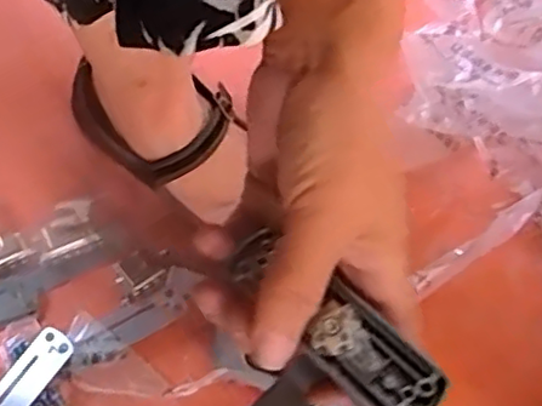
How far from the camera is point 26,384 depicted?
0.44 meters

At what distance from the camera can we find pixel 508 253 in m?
0.51

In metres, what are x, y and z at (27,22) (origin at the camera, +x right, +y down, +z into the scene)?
(-0.211, -0.157, 0.613)

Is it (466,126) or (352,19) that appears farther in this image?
(466,126)

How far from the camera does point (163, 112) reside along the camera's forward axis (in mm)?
424

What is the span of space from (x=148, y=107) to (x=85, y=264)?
135mm

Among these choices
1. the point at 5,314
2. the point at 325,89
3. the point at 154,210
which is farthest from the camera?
the point at 154,210

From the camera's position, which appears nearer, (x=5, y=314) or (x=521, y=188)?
(x=5, y=314)

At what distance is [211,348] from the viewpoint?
465 mm

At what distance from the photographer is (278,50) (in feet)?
0.91

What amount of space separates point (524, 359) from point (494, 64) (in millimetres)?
197

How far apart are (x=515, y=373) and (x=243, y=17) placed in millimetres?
352

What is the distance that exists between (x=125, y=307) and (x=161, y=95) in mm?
152

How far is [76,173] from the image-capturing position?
0.52m

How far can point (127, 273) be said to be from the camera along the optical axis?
0.48 metres

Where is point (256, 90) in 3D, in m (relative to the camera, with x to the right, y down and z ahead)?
(-0.006, -0.045, 0.284)

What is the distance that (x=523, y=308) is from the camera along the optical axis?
1.608 ft

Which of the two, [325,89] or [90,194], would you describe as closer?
[325,89]

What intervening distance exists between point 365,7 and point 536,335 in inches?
12.12

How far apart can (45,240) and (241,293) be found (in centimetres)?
25.1

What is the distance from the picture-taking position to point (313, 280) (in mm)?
253

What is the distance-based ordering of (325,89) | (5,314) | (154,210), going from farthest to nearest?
(154,210)
(5,314)
(325,89)

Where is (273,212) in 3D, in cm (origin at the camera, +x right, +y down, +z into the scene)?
(0.1, 0.4, 30.1)
